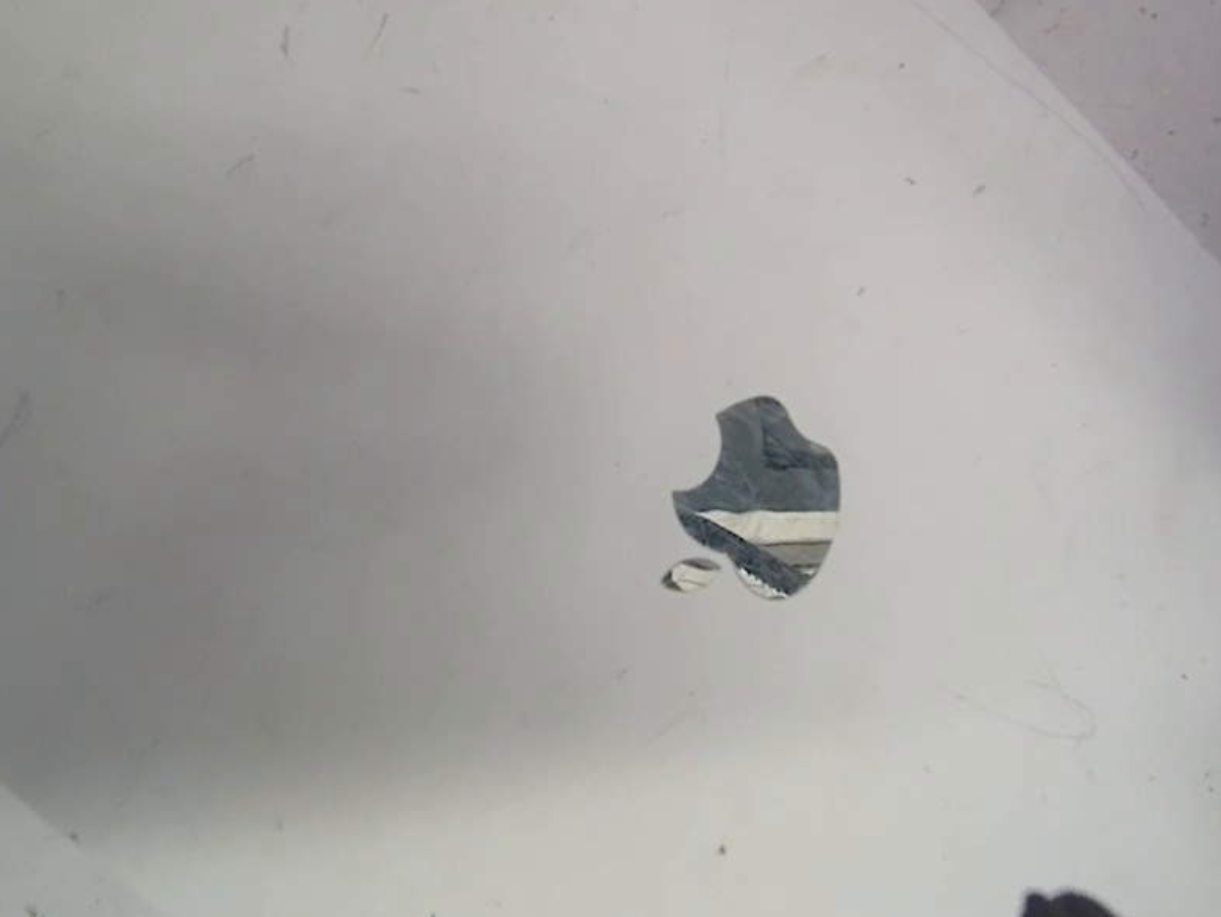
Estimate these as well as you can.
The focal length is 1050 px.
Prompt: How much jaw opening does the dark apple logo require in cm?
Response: 2.6

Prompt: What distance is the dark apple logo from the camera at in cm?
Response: 18.6

